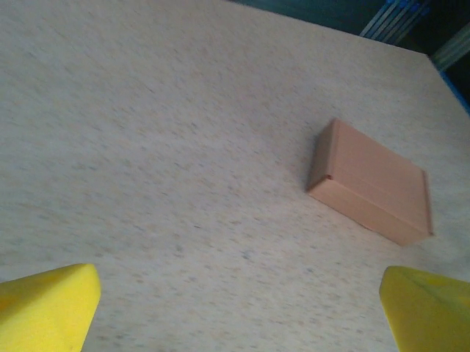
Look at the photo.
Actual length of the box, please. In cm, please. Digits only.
16.2
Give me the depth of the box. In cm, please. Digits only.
33.1
